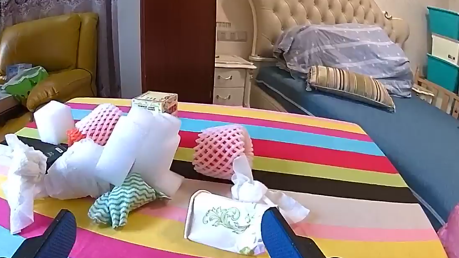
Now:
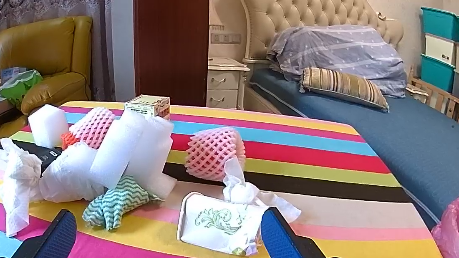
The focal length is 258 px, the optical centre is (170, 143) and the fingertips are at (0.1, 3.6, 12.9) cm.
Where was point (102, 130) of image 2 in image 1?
[108, 126]
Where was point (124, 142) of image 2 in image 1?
[131, 139]
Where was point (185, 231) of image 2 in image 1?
[193, 230]
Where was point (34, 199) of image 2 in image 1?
[39, 196]
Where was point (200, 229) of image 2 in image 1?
[208, 228]
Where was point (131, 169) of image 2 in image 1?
[138, 166]
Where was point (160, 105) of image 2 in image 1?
[167, 101]
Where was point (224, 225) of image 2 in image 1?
[232, 223]
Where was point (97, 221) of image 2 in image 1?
[102, 219]
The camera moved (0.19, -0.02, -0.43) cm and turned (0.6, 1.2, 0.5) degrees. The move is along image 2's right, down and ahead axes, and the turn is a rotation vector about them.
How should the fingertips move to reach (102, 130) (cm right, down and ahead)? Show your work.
Match in image 1: (108, 126)
Lens distortion: small
With the camera's turn undone = (108, 126) rotated by (-0.6, -1.2, -0.5) degrees = (102, 129)
Shift in y = 129 - 130 = -1 px, too small to triangulate
Estimated depth ~ 36.7 cm
Right of the camera ~ -9.9 cm
Down from the camera ~ -2.0 cm
From the fingertips = (right, down, depth) - fingertips = (-9.9, -2.0, 36.7) - (0.1, 3.6, 12.9) = (-10.0, -5.6, 23.8) cm
Is that point where the fingertips would close? no
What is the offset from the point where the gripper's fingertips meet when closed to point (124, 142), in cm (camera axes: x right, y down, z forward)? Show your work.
Match in image 1: (131, 139)
Lens distortion: small
With the camera's turn undone = (131, 139) rotated by (-0.6, -1.2, -0.5) degrees = (125, 142)
Shift in x = 125 - 124 = 1 px, too small to triangulate
Estimated depth ~ 27.2 cm
Right of the camera = (x - centre x) * depth / focal length = (124 - 170) * 27.2 / 258 = -4.8 cm
Down from the camera = (y - centre y) * depth / focal length = (142 - 143) * 27.2 / 258 = -0.1 cm
From the fingertips = (right, down, depth) - fingertips = (-4.8, -0.1, 27.2) - (0.1, 3.6, 12.9) = (-4.9, -3.7, 14.3) cm
Is that point where the fingertips would close? no
